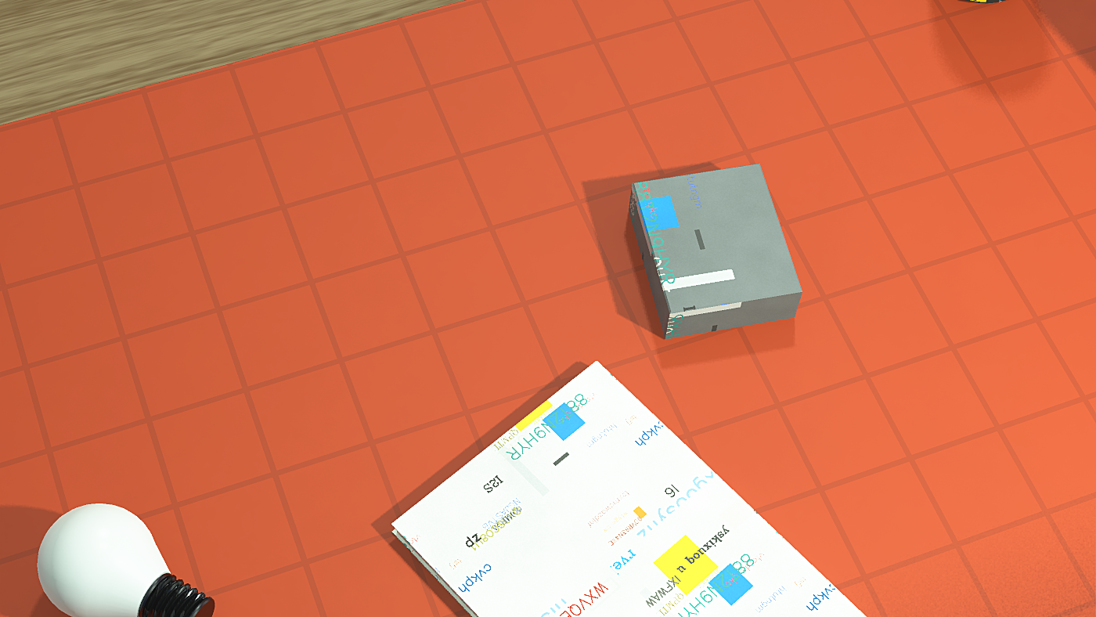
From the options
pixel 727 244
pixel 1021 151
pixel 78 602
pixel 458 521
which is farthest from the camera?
pixel 1021 151

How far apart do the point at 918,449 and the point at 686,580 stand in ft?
0.48

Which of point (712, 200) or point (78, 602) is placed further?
point (712, 200)

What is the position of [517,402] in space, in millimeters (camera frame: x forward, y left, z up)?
(958, 16, -48)

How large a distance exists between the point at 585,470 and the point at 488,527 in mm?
57

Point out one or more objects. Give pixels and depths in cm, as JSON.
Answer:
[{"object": "bulb", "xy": [112, 568], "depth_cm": 85.0}]

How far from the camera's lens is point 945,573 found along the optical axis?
91.8cm

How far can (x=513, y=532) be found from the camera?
0.91 metres

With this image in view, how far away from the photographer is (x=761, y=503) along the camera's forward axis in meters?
0.93

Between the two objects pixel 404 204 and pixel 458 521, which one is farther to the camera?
pixel 404 204

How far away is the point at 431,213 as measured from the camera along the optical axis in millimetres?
1017

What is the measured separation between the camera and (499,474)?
926 millimetres

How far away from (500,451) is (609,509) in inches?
2.46

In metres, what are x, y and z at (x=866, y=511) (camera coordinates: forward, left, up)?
(0.934, -0.160, -0.102)

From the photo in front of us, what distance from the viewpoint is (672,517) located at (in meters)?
0.92

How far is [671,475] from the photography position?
36.58 inches

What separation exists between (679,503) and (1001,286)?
228mm

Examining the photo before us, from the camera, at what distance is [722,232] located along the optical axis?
3.229 feet
